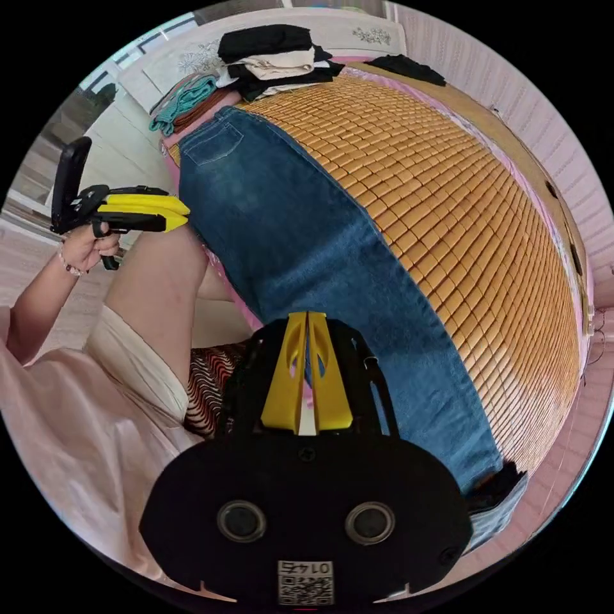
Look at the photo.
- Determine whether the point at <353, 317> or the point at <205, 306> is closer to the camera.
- the point at <353, 317>
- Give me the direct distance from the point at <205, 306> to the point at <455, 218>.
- about 112 centimeters
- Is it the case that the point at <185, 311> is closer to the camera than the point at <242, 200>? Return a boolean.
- false
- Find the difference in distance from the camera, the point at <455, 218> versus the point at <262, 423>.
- about 22 centimeters
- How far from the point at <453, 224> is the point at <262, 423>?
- about 45 centimeters
